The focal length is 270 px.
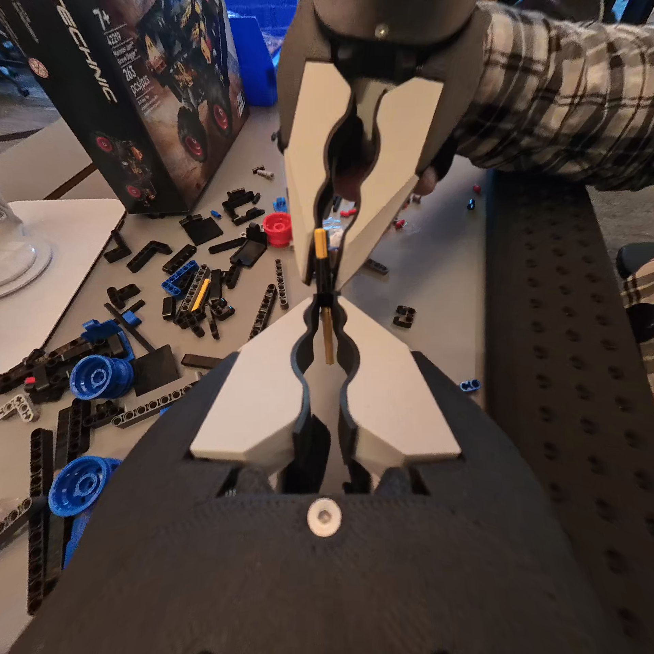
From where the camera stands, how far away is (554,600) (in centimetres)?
4.0

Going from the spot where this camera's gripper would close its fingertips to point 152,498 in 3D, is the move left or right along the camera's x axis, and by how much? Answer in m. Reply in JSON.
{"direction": "left", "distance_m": 0.035}

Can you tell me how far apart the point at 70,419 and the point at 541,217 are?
423 mm

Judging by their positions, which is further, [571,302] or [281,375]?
[571,302]

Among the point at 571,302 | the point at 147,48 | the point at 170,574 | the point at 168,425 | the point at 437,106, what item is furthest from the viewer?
the point at 147,48

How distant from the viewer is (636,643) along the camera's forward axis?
0.12 meters

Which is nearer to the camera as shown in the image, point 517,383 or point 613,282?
point 517,383

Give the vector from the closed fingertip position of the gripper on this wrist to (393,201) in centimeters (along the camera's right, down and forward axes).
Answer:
(3.1, -4.2, -2.5)

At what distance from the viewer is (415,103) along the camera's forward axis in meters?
0.12

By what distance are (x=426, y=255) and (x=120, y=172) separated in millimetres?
313

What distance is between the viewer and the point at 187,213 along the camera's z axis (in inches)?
12.41

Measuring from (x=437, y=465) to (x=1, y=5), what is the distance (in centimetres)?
36.3

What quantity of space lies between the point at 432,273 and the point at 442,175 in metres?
0.10

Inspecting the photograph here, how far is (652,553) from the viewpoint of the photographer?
13.3 cm

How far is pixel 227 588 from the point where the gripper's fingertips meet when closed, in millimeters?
124

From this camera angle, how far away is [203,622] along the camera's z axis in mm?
38

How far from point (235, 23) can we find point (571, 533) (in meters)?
0.61

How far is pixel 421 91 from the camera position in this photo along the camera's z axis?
0.402 ft

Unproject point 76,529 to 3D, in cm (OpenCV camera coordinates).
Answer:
(-14.1, 11.4, 15.5)

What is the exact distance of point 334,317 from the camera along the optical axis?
128 mm

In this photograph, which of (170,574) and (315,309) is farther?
(315,309)

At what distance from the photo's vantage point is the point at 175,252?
28.4 cm

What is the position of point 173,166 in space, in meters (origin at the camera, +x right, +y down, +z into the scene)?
(-0.154, -0.161, 0.276)

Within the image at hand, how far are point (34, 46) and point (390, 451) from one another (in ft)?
1.15

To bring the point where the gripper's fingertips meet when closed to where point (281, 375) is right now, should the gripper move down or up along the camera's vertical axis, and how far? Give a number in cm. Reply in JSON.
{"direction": "down", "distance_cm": 3.0}

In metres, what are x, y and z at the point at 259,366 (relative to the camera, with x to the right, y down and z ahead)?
(-0.022, 0.013, 0.089)

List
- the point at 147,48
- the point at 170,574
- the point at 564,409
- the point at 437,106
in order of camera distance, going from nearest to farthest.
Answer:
the point at 170,574
the point at 437,106
the point at 564,409
the point at 147,48
